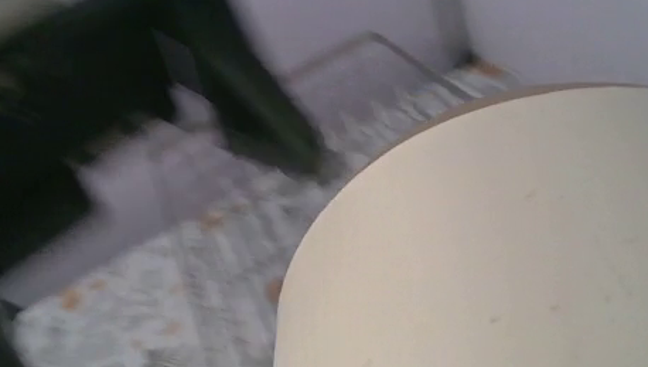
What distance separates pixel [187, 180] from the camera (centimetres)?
81.8

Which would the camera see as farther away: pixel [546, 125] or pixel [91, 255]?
pixel [91, 255]

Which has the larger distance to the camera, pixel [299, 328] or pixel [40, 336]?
pixel [40, 336]

